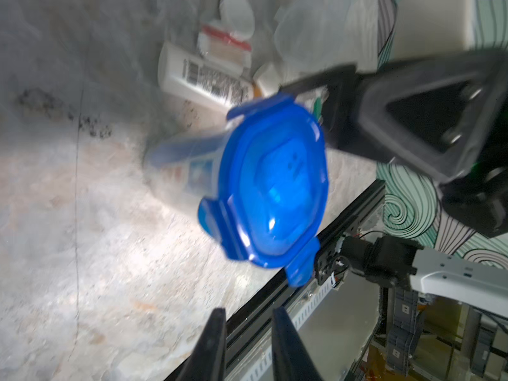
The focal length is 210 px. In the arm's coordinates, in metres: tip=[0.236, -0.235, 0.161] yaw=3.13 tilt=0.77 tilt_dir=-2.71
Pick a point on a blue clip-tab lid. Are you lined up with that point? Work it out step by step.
Blue clip-tab lid: at (273, 184)
Going straight down, the gripper lands at: (144, 229)
Gap right in the image ≈ 0.026 m
Gap up in the image ≈ 0.051 m
Image right, in the arm's axes = (cos(yaw), sin(yaw)) = (cos(3.13), sin(3.13)) = (-1.000, 0.012)
Image up, in the arm's axes = (-sin(yaw), cos(yaw)) = (-0.012, -1.000)
Move = gap right × image right + gap up × image up = 0.026 × (-1.000, 0.012) + 0.051 × (-0.012, -1.000) = (-0.027, -0.051) m
Target = tip + move = (0.236, -0.235) + (-0.027, -0.051) = (0.209, -0.286) m
Distance to move = √((-0.027)² + (-0.051)²) = 0.058 m
Lined up (within 0.02 m)? 0.058 ≥ 0.02, so no
